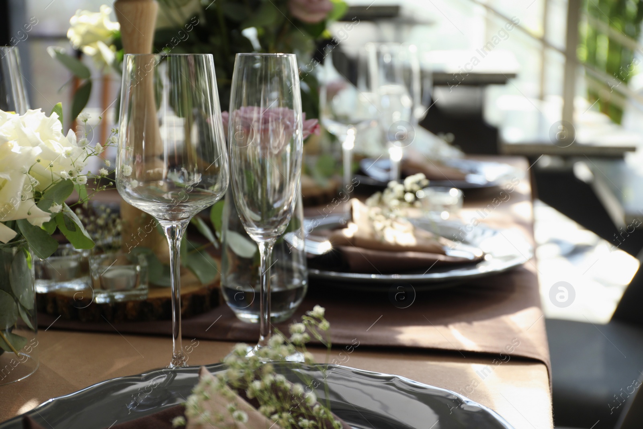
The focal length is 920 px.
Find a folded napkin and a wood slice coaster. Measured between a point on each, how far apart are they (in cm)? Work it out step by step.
Folded napkin: pixel (389, 244), depth ≈ 99.3 cm
Wood slice coaster: pixel (131, 309), depth ≈ 90.4 cm
Gap across the image ≈ 26.7 cm
Depth gap = 99.3 - 90.4 = 8.9 cm
Total distance = √(gap across the image² + depth gap²) = √(26.7² + 8.9²) = 28.1 cm
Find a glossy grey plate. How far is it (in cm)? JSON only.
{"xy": [440, 276], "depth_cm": 93.4}
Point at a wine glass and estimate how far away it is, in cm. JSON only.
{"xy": [172, 152], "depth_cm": 73.9}
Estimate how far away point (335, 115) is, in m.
1.34
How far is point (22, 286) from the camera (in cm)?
80.1
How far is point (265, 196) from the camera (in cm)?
78.4
